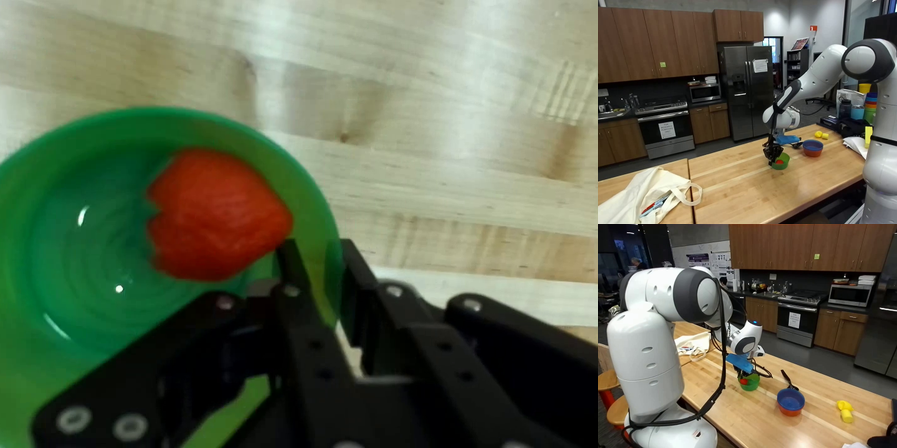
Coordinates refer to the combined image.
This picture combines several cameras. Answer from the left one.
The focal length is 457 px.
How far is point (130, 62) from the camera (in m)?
0.156
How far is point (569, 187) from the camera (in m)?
0.228
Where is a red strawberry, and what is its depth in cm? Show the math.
Position in the image: (216, 215)
Edge pixels: (153, 258), (259, 174)
Size in pixels = sqrt((259 - 153)^2 + (258 - 174)^2) = 135 px
Physical size ≈ 4.4 cm
Distance = focal length * physical size / size in pixels = 457 * 4.4 / 135 = 14.9 cm
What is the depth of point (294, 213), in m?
0.157
